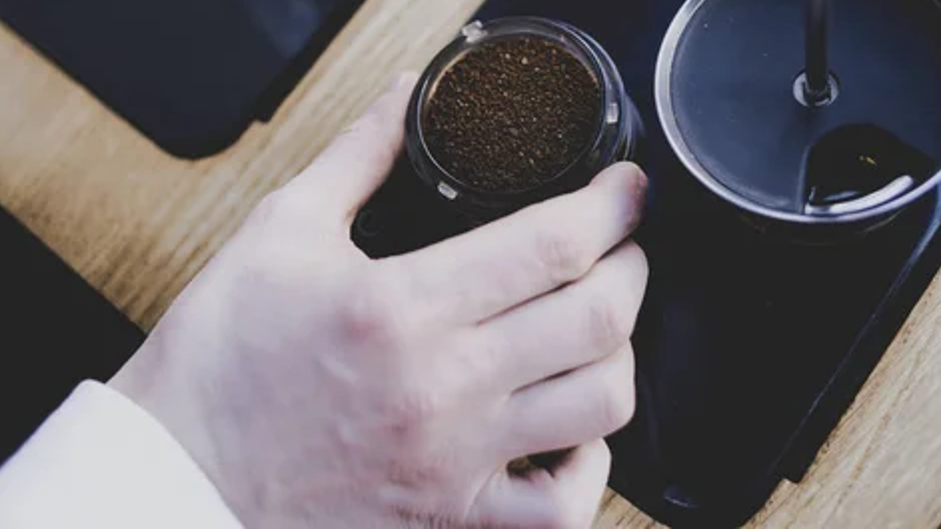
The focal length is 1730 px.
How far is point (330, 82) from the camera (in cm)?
63.5
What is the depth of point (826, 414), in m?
0.54
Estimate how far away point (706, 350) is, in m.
0.55
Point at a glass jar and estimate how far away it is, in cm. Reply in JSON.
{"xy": [578, 170], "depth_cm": 52.4}
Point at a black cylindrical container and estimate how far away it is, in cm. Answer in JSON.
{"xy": [872, 82], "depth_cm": 51.3}
